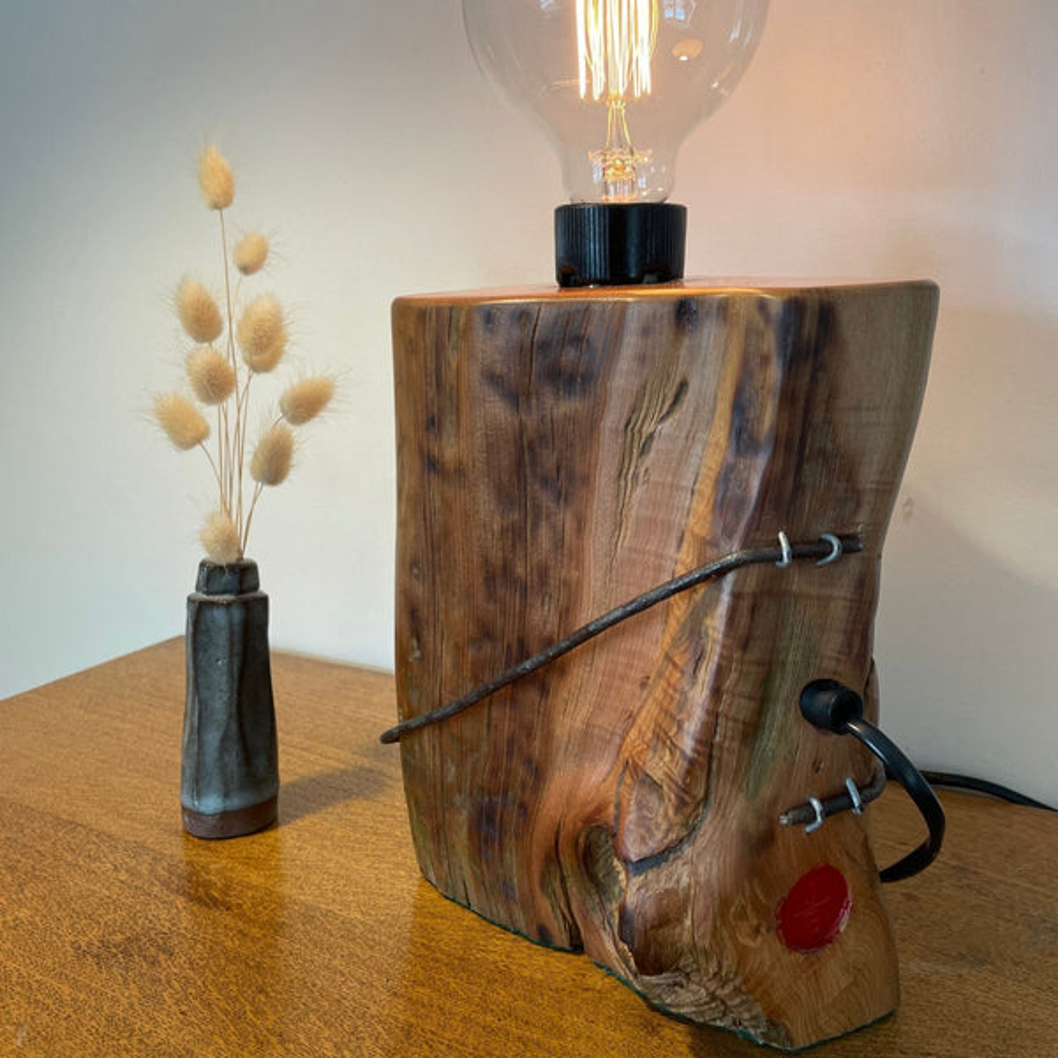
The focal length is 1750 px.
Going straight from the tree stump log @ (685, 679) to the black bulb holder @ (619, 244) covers 16.3 centimetres.
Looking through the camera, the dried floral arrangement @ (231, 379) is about 74.8 centimetres away.
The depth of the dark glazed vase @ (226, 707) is 72.6 centimetres.
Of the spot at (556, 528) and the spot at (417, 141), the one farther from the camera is the spot at (417, 141).
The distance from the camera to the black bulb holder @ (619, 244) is 62.7 centimetres.
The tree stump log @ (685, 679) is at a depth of 57.0 centimetres.
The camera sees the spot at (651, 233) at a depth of 62.7 centimetres.
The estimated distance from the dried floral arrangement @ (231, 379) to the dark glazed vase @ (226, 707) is 14.0 centimetres.
